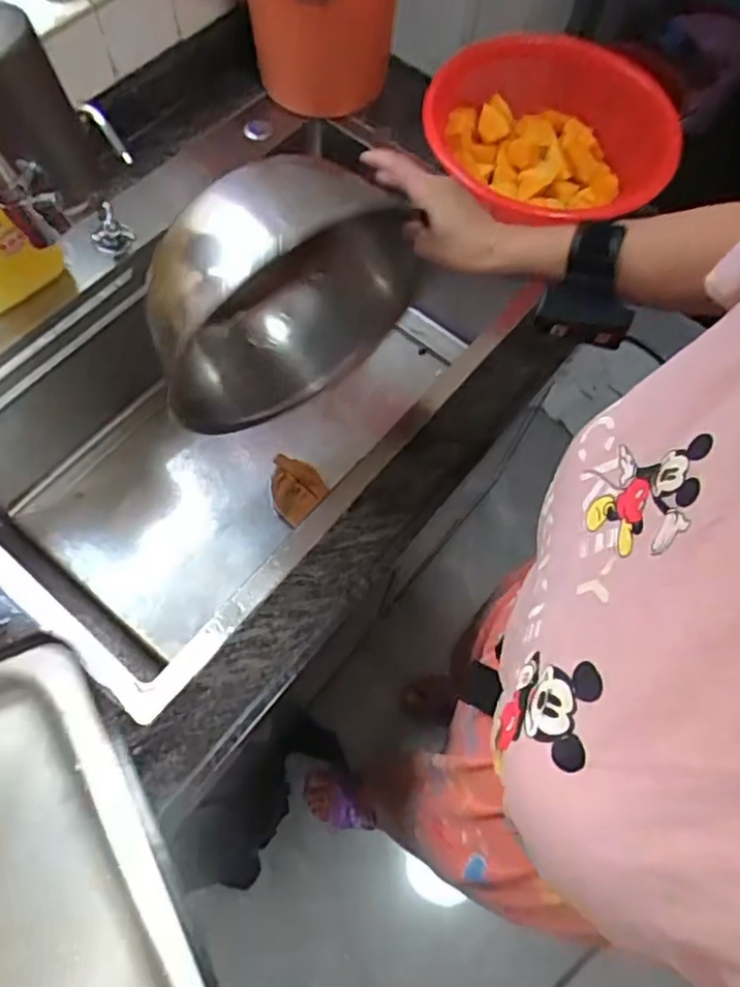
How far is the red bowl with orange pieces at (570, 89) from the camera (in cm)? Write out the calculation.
Endpoints: (423, 128), (682, 128)
Real span ≈ 30.3 cm
Apparent span = 682 - 423 = 259 px
Focal length ≈ 650 px
Distance from the camera = focal length * real span / apparent span = 650 * 30.3 / 259 = 76.0 cm
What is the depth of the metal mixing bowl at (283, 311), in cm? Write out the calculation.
Endpoints: (270, 156), (270, 419)
Real span ≈ 24.5 cm
Apparent span = 419 - 156 = 263 px
Distance from the camera = focal length * real span / apparent span = 650 * 24.5 / 263 = 60.6 cm
